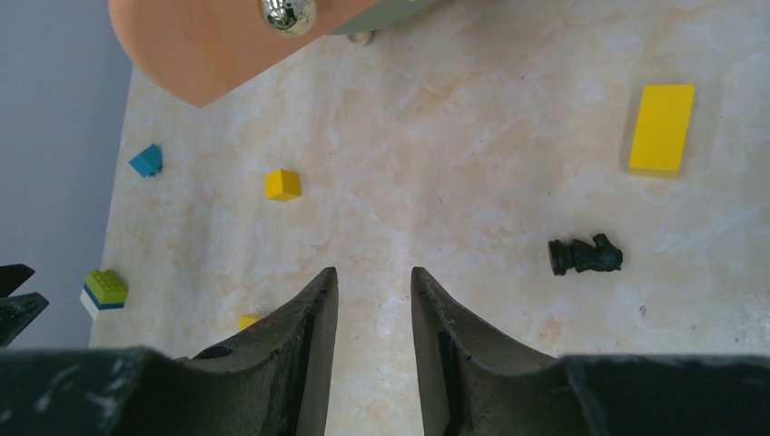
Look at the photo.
the yellow block at x=666, y=99 longest visible dimension ... 2in
